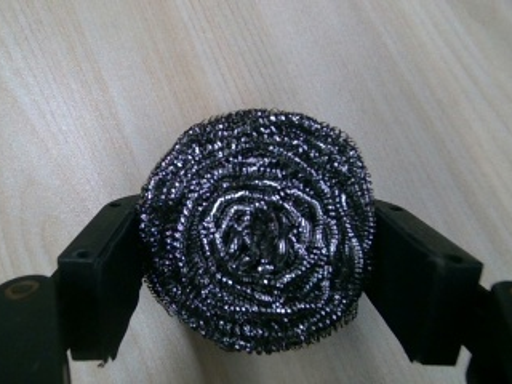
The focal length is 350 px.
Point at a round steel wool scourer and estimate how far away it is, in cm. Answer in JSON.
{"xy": [256, 202], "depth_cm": 7.1}
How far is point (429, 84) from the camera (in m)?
0.116
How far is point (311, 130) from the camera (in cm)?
7.1
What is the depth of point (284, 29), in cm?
11.9
